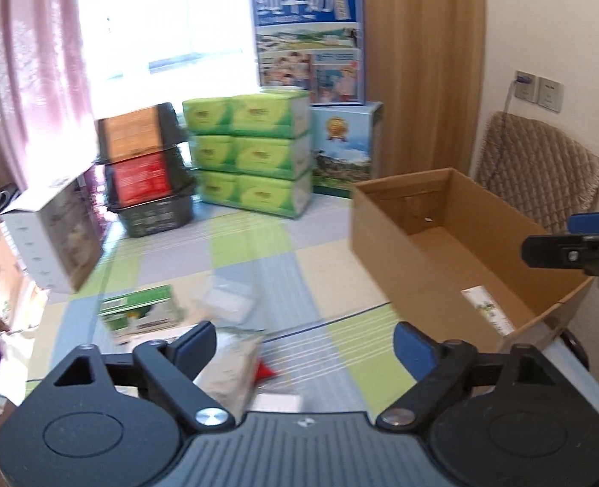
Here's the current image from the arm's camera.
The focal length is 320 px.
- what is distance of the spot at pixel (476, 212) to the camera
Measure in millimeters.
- about 498 millimeters
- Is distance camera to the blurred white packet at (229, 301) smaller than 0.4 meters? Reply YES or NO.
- NO
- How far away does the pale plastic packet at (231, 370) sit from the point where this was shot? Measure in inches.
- about 12.7 inches
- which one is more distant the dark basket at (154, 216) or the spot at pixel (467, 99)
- the spot at pixel (467, 99)
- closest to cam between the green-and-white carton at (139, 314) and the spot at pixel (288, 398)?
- the spot at pixel (288, 398)
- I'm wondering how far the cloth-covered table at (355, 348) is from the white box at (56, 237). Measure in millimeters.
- about 515 millimeters
